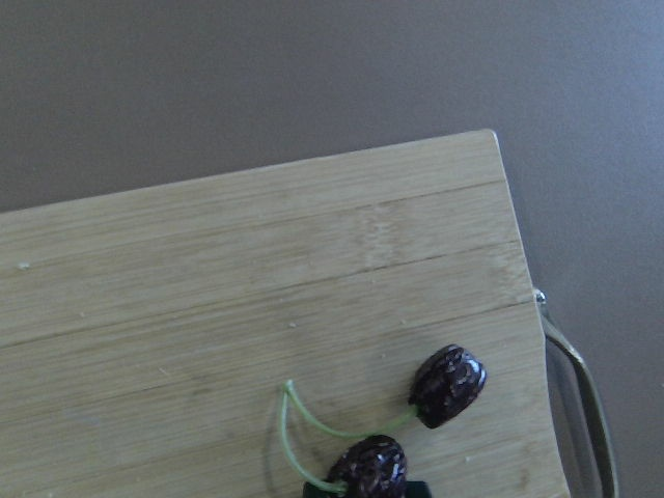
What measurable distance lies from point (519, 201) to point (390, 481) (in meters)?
0.118

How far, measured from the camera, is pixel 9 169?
0.168 m

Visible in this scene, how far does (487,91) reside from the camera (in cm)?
19.8

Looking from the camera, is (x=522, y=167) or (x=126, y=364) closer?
(x=126, y=364)

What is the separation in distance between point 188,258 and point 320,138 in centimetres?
6.8

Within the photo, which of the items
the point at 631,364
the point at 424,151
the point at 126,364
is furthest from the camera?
the point at 631,364

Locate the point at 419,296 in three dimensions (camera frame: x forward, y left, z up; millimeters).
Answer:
(167, -30, -15)

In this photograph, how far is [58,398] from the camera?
5.83 inches

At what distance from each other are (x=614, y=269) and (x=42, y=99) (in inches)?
9.06

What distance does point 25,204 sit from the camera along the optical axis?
0.550 ft

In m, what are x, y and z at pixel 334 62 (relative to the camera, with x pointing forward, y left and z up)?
(0.189, -0.001, 0.074)

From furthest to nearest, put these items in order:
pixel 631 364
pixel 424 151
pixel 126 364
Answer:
1. pixel 631 364
2. pixel 424 151
3. pixel 126 364

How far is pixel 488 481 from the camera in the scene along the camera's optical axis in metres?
0.164

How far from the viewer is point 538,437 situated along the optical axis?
0.168 metres

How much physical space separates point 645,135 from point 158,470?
0.755ft

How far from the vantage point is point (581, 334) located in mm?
193

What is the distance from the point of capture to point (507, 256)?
6.84 inches

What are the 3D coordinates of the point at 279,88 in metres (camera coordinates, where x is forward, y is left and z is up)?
(0.185, 0.020, 0.063)

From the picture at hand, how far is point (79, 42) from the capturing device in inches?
6.91

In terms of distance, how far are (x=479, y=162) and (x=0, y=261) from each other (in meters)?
0.164

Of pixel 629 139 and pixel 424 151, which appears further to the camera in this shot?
pixel 629 139

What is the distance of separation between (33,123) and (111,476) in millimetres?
123
